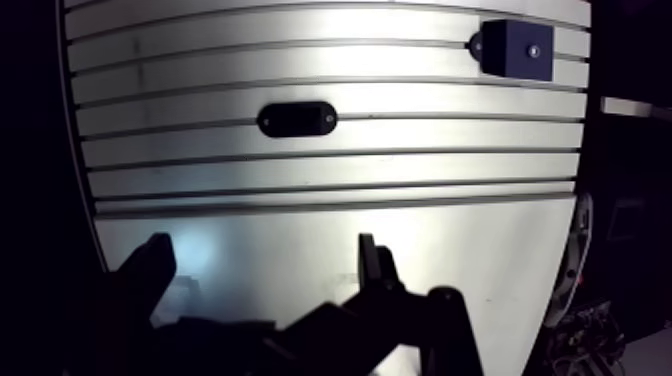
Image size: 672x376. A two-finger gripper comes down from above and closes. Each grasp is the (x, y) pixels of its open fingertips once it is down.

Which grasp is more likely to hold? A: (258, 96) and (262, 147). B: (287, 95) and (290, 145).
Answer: B

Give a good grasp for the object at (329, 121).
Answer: [[294, 90], [294, 148]]

